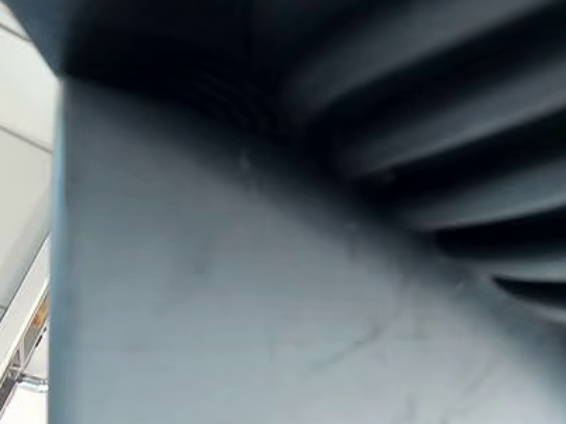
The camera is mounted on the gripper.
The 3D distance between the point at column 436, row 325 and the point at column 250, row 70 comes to 5 centimetres.
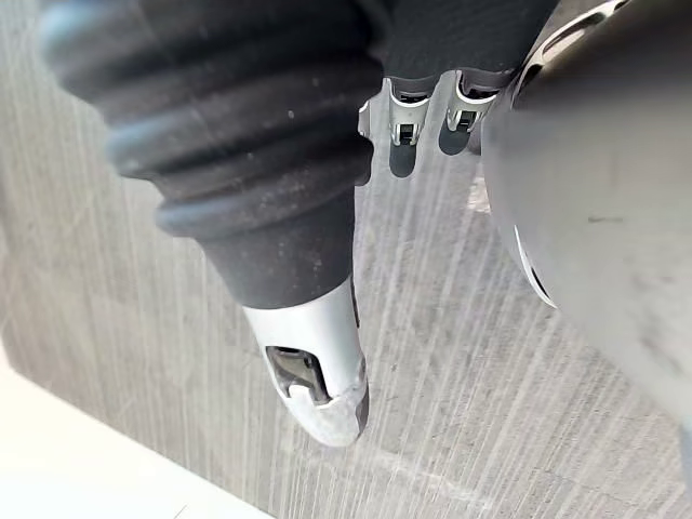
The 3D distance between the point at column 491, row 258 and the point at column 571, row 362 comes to 23 centimetres.
